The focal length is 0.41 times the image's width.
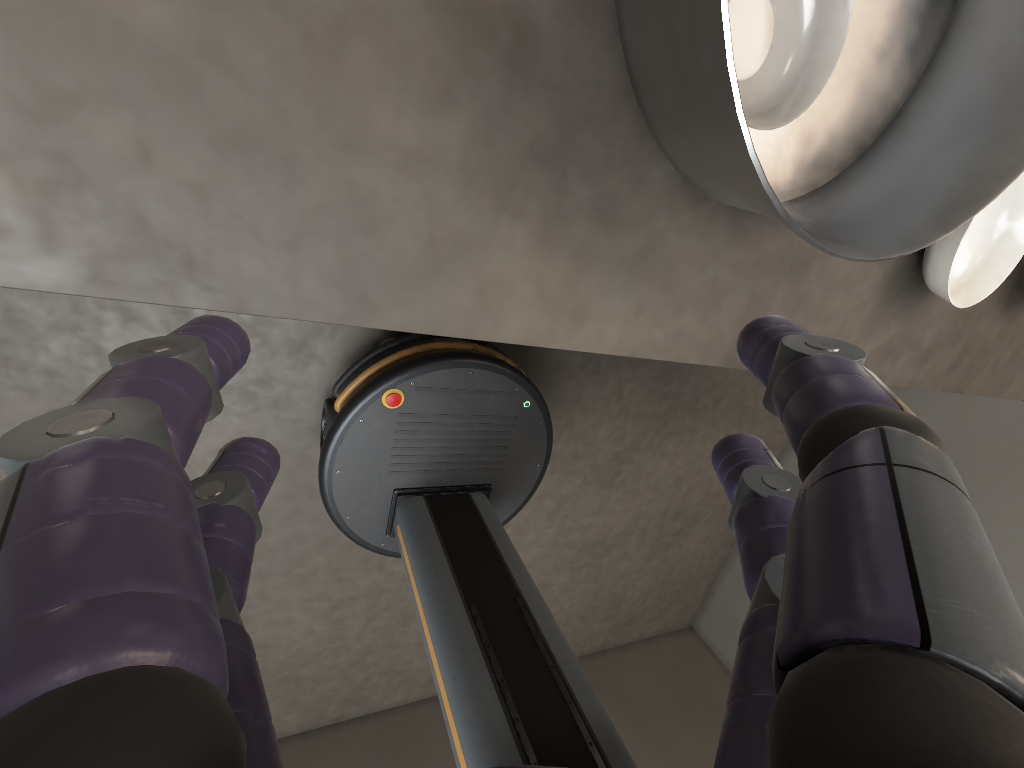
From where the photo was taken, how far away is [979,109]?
434mm

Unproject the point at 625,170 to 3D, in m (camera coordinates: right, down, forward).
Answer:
(0.100, -0.187, 0.392)

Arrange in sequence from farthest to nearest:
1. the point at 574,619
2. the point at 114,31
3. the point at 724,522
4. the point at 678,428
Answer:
the point at 724,522, the point at 574,619, the point at 678,428, the point at 114,31

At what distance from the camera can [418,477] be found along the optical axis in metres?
1.081

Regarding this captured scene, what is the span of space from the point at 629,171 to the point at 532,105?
0.107m

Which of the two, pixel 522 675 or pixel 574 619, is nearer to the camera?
pixel 522 675

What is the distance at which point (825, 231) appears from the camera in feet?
1.279

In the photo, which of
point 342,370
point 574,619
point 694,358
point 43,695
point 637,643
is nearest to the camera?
point 43,695

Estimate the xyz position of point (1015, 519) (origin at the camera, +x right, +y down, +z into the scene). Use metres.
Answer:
(1.705, 0.459, 1.513)

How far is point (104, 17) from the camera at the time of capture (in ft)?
0.775

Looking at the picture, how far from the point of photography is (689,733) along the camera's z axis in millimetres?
2039

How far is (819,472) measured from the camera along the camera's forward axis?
2.85 inches

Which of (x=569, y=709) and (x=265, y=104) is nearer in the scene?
(x=265, y=104)

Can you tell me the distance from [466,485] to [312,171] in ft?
3.081

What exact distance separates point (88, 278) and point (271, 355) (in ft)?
2.821

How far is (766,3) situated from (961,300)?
0.532 meters

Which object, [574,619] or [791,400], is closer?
[791,400]

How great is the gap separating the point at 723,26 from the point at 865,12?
319mm

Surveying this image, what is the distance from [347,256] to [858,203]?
485 millimetres

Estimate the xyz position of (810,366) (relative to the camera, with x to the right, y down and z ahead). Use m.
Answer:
(0.071, -0.004, 0.107)

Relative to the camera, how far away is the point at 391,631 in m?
1.645

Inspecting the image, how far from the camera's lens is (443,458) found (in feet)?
3.567

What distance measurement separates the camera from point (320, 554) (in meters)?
1.377
